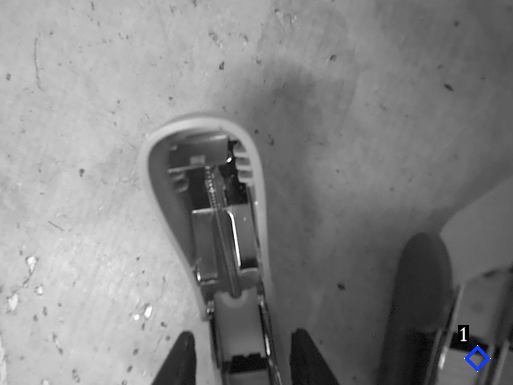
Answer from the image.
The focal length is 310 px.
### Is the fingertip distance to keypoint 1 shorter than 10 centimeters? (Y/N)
Y

